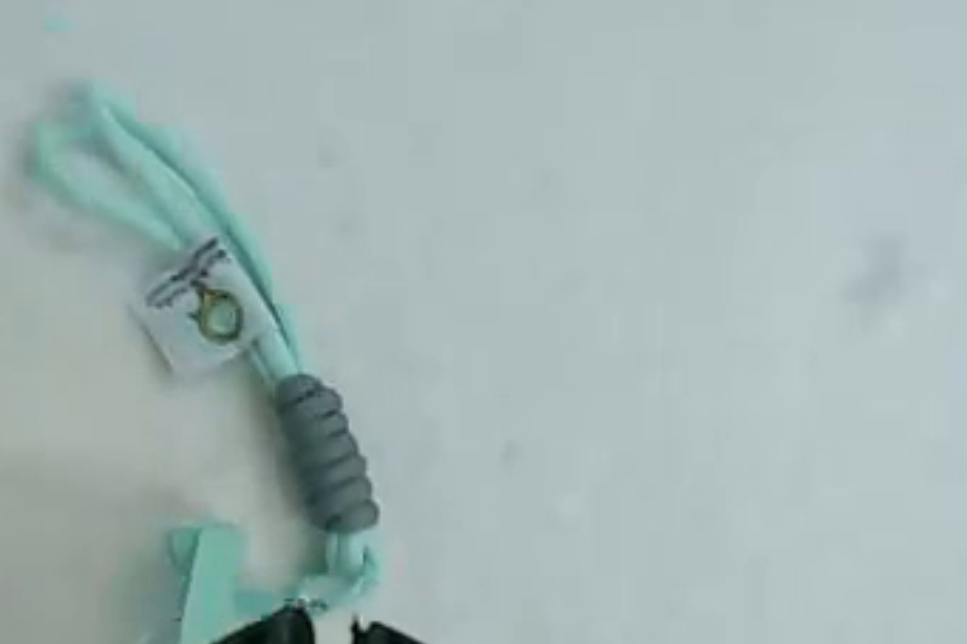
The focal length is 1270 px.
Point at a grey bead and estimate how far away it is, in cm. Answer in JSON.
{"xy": [327, 455], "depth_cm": 30.4}
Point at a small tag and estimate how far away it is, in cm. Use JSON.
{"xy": [199, 299], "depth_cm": 31.2}
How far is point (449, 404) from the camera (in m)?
0.316
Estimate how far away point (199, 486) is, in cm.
30.5
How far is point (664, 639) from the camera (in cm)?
31.3
